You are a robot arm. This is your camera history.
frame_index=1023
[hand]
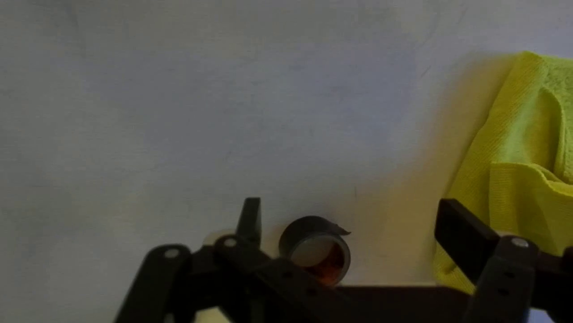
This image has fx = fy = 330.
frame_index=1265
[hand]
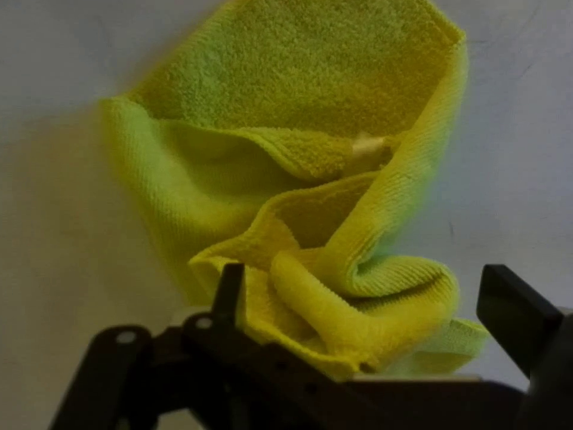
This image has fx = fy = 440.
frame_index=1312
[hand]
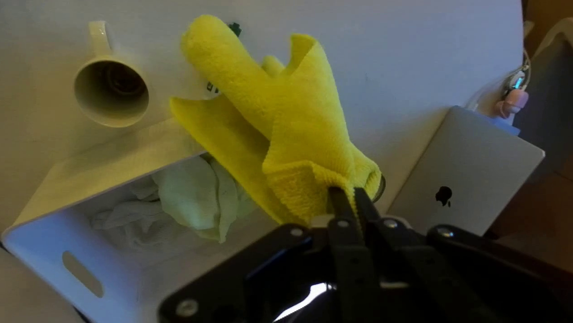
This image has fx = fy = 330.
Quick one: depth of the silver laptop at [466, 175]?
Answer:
about 23.5 inches
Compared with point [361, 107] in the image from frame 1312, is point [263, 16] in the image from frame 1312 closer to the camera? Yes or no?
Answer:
yes
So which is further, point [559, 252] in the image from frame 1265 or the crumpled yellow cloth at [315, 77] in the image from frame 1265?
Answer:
point [559, 252] in the image from frame 1265
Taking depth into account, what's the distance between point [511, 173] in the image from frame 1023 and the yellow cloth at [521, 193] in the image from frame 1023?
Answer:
about 0.6 inches
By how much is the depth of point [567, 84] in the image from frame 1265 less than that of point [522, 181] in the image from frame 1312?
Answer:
9.9 inches
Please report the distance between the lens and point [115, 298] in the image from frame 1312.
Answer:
about 22.0 inches
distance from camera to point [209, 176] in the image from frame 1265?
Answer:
about 8.7 inches
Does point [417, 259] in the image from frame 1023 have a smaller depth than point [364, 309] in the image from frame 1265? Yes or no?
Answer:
no
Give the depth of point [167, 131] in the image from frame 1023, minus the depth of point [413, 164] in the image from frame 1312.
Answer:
-20.6 inches
